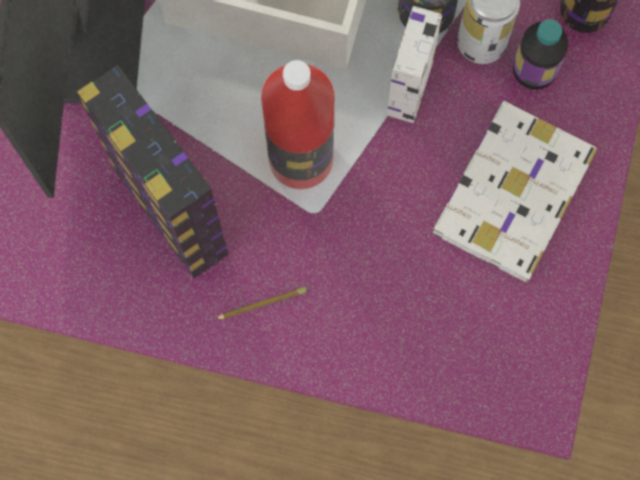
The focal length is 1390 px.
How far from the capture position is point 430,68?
1.900 m

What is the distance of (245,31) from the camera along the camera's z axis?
73.95 inches

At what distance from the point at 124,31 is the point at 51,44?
0.210m

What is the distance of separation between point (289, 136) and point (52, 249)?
395 mm

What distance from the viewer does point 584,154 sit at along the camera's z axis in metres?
1.859

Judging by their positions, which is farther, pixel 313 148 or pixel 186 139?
pixel 186 139

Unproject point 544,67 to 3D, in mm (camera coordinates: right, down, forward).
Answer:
(295, -227, 1825)

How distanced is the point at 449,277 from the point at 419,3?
1.189ft

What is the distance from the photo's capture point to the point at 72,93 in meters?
1.891

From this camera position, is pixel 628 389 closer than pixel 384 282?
No

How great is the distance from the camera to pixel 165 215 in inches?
62.26

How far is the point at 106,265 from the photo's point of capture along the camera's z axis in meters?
1.842

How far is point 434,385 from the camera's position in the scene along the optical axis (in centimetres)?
180.0

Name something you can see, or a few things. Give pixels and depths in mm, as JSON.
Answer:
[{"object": "bottle", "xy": [299, 124], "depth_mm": 1632}, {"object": "box", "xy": [413, 64], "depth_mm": 1730}]

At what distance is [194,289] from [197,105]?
0.843 feet

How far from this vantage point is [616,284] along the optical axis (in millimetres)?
2540

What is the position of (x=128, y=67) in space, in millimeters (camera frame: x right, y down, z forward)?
(-262, -236, 1901)

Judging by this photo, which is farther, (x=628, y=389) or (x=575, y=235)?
(x=628, y=389)
